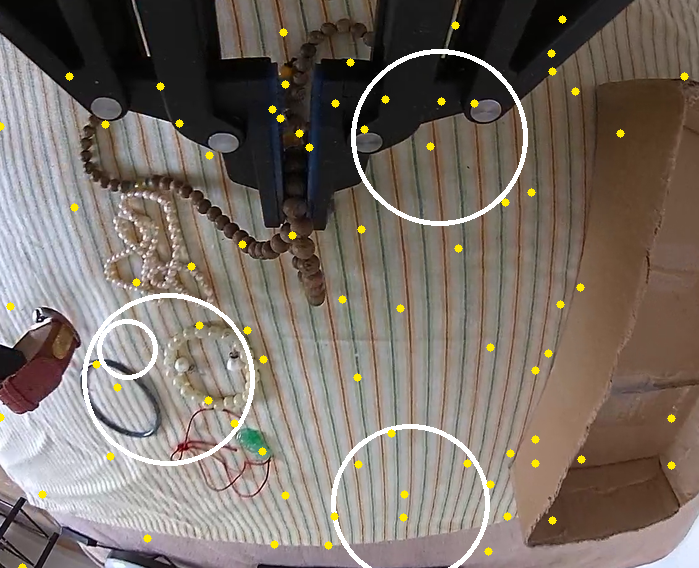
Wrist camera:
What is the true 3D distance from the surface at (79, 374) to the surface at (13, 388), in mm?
96 mm
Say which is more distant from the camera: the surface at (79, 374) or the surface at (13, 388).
the surface at (79, 374)
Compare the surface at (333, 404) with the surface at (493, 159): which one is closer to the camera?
the surface at (493, 159)
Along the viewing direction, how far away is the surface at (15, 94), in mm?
134 mm
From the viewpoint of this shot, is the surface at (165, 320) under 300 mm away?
yes
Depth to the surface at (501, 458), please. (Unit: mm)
228 mm
